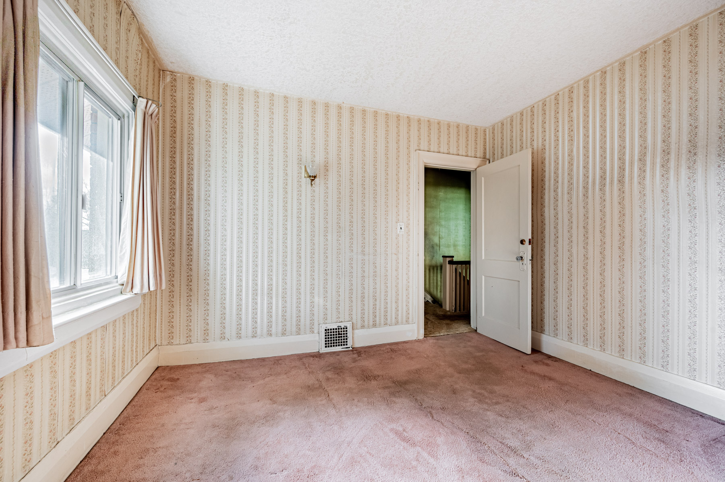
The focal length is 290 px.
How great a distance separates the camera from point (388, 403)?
1.99m

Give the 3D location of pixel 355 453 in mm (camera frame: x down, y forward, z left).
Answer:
(1116, 1503, 37)

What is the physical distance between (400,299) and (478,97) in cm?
231

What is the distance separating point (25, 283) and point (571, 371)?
11.3 ft

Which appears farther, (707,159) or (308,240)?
(308,240)

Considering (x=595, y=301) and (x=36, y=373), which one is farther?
(x=595, y=301)

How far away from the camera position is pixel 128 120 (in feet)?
6.74

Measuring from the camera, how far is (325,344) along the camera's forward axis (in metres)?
2.99

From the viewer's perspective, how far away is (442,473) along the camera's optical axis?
1.37 meters

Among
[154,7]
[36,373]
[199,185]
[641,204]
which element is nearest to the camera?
[36,373]

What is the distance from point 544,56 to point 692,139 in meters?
1.17

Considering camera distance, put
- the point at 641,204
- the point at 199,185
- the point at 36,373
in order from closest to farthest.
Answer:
1. the point at 36,373
2. the point at 641,204
3. the point at 199,185

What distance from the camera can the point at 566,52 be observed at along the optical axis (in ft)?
7.34

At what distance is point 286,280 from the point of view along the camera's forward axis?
291cm

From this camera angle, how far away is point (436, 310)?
4.99 m

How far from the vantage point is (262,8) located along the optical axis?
1827mm

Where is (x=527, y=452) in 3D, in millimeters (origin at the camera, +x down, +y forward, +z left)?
(1111, 1505, -868)

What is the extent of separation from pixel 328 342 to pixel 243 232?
1415 millimetres

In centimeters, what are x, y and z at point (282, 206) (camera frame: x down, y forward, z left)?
(-35, 289, 81)

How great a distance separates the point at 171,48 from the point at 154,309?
2.16m

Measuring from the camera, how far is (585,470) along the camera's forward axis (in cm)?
138

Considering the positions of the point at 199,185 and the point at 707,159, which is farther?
the point at 199,185

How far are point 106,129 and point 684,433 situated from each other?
4048 millimetres
